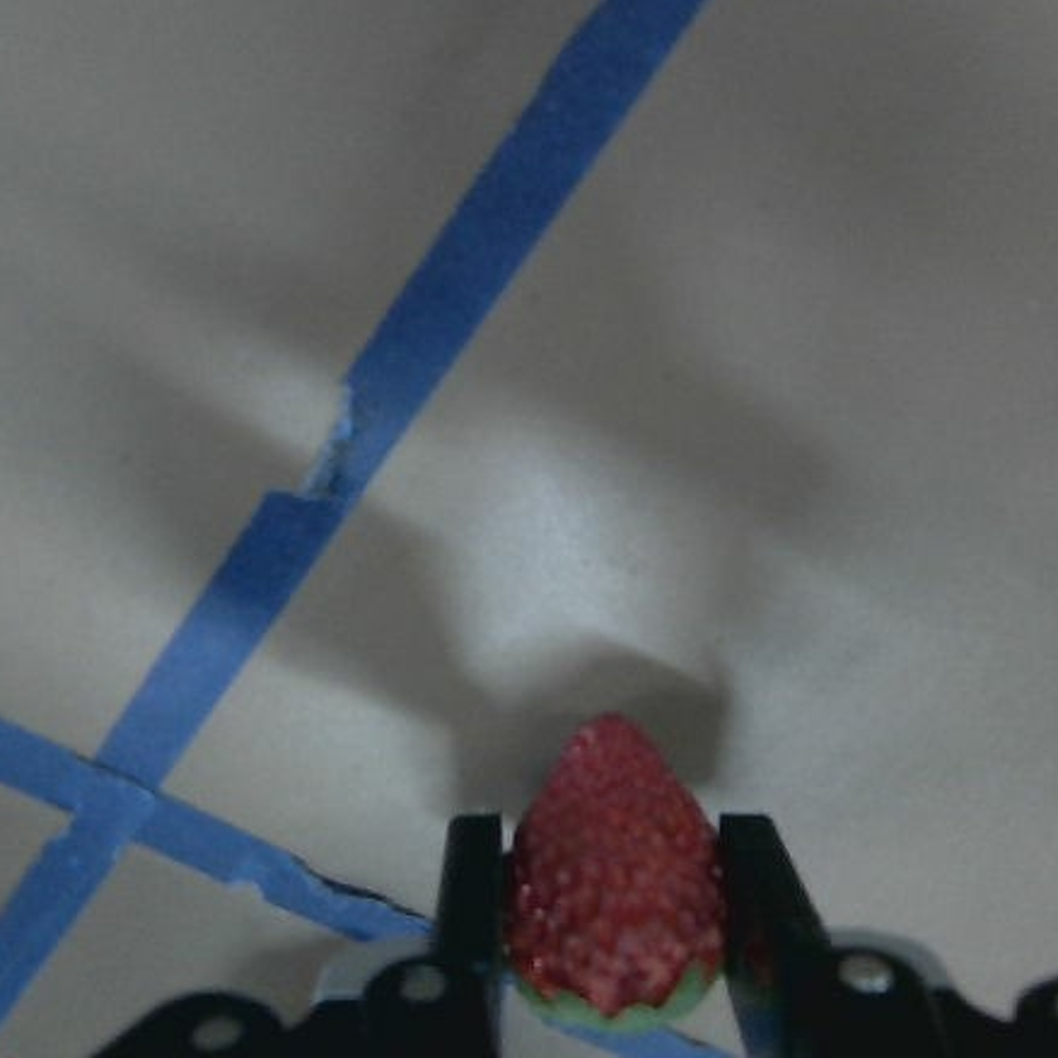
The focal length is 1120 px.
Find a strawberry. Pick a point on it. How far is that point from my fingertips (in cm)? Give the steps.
Where the fingertips would meet: pixel (610, 886), depth ≈ 16.0 cm
Strawberry: pixel (614, 907), depth ≈ 13.5 cm
Forward = object depth − fingertip depth = 13.5 − 16.0 = -2.5 cm
Right of the fingertips ≈ -0.1 cm
Down from the fingertips ≈ -0.7 cm
Straight-line distance = √(forward² + right² + down²) = √((-2.5)² + (-0.1)² + (-0.7)²) = 2.6 cm
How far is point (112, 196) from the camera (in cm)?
12.1
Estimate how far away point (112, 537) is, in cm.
13.8
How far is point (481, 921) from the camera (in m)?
0.128
